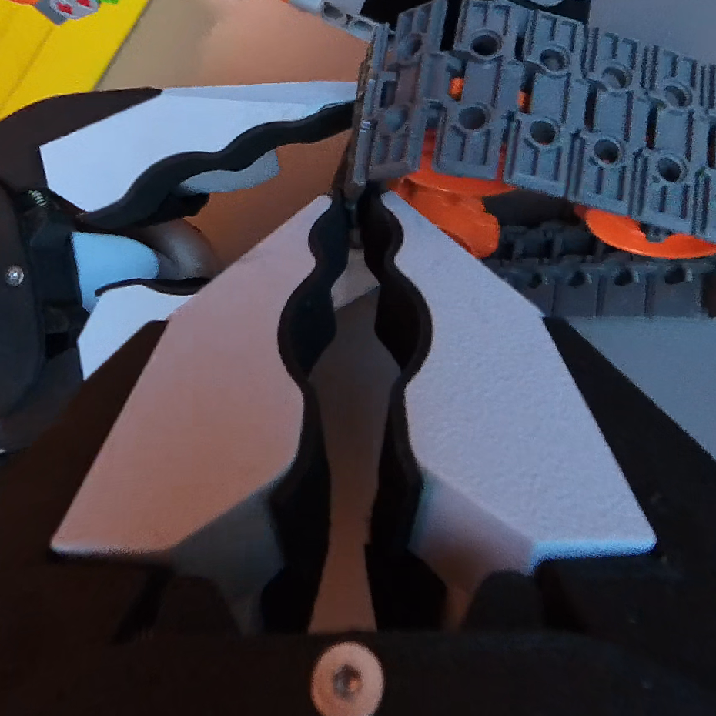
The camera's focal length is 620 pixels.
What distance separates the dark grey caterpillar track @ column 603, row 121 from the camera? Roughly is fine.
105 millimeters
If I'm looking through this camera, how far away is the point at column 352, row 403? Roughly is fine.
209 millimeters
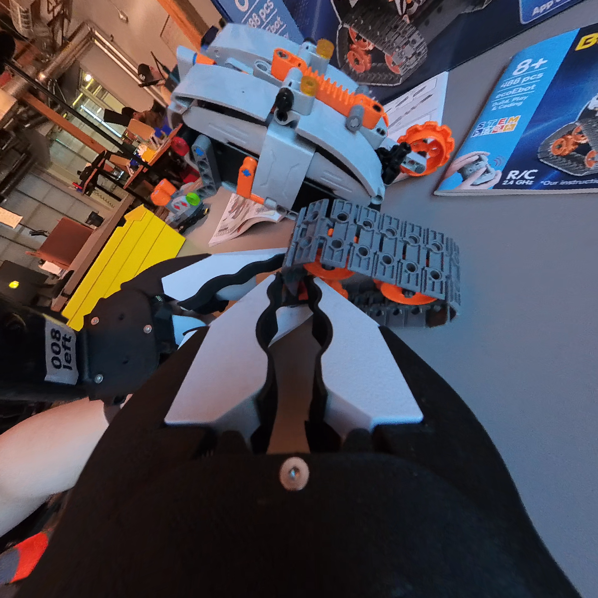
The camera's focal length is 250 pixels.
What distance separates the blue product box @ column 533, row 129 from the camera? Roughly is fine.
155 millimeters
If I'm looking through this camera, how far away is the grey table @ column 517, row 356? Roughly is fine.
118 millimeters
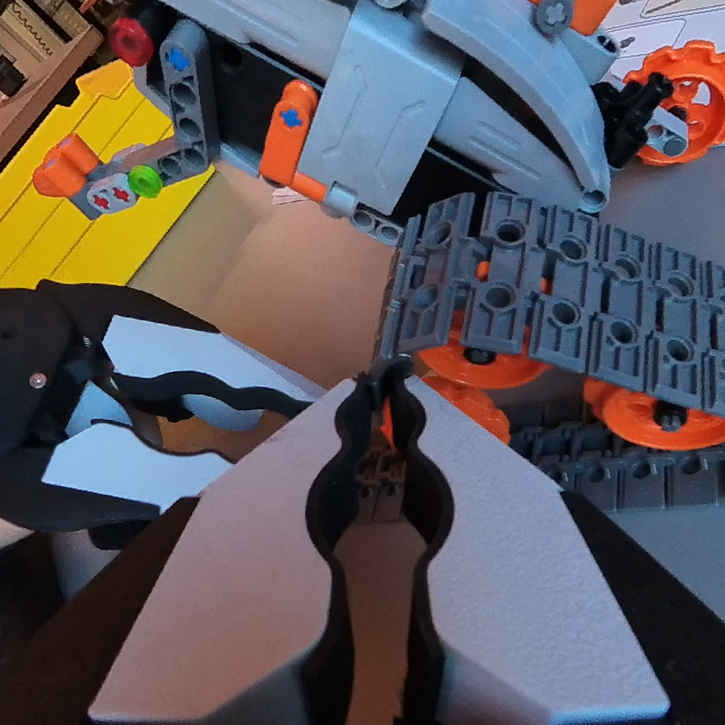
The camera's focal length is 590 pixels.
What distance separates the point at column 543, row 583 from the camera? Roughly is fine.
75 millimeters
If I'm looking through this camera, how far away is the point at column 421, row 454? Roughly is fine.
103 millimeters
